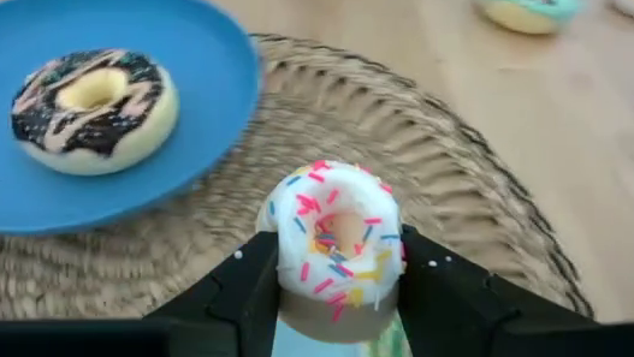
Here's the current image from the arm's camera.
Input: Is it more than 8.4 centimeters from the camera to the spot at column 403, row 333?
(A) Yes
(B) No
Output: (A) Yes
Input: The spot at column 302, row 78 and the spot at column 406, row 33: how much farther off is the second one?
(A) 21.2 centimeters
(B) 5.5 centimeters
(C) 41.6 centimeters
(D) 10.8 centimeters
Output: (B) 5.5 centimeters
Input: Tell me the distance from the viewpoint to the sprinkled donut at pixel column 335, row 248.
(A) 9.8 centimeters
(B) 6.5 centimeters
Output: (A) 9.8 centimeters
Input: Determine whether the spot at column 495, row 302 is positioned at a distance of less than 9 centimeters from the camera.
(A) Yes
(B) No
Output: (A) Yes
